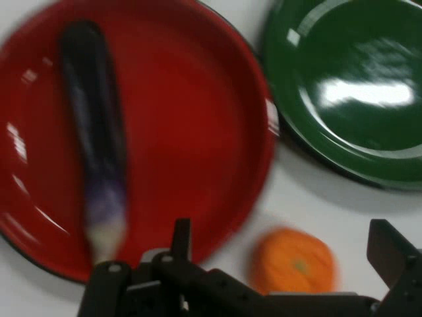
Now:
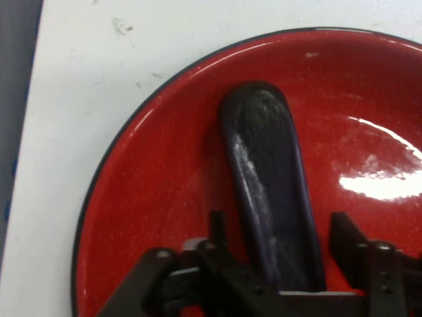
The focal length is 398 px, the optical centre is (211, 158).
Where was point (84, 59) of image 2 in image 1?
out of view
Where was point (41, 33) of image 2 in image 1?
out of view
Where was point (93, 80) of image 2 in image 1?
out of view
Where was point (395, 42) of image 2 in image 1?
out of view
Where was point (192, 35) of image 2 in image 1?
out of view
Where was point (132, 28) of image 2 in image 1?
out of view
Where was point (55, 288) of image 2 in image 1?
out of view
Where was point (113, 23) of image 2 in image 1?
out of view
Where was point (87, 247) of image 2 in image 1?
out of view
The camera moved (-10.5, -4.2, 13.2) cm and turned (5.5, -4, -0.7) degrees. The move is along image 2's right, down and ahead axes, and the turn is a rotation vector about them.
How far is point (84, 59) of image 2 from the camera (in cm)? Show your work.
In image 1: out of view, so can't triangulate
Estimated depth ≈ 26.5 cm
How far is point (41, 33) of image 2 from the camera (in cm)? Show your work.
In image 1: out of view, so can't triangulate
Estimated depth ≈ 27.4 cm
